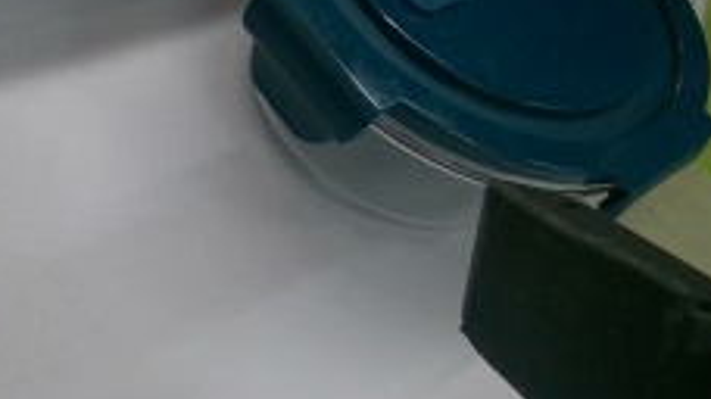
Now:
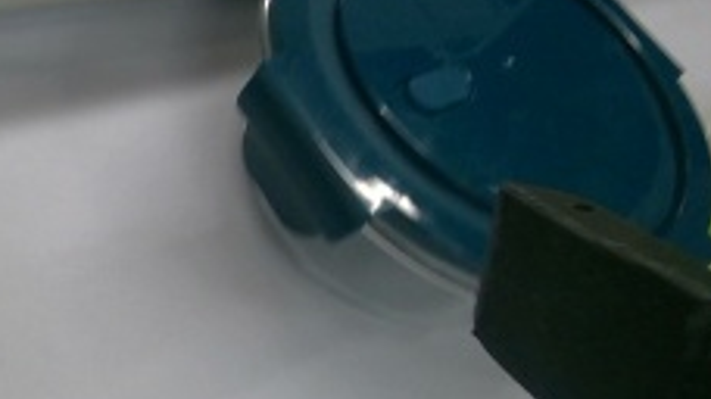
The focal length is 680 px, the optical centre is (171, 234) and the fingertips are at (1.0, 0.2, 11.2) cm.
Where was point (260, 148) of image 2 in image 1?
[268, 61]
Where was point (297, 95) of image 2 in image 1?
[299, 5]
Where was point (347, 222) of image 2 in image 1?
[355, 123]
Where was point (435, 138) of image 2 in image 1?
[435, 38]
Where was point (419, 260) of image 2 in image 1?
[426, 156]
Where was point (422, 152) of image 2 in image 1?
[424, 51]
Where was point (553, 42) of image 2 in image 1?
out of view
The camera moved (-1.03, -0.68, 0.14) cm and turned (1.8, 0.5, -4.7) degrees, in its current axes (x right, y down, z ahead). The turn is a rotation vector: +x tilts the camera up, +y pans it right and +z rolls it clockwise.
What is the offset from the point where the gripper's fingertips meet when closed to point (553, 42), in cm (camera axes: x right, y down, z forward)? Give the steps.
Match in image 1: out of view, so can't triangulate
Depth by eye ≈ 21.2 cm
Right of the camera = (x - centre x) × depth / focal length = (553 - 171) × 21.2 / 680 = 11.9 cm
Down from the camera = (y - centre y) × depth / focal length = (42 - 234) × 21.2 / 680 = -6.0 cm
Offset = (right, down, depth) - fingertips = (11.9, -6.0, 21.2) - (1.0, 0.2, 11.2) = (10.9, -6.2, 10.0) cm
Between the fingers? no
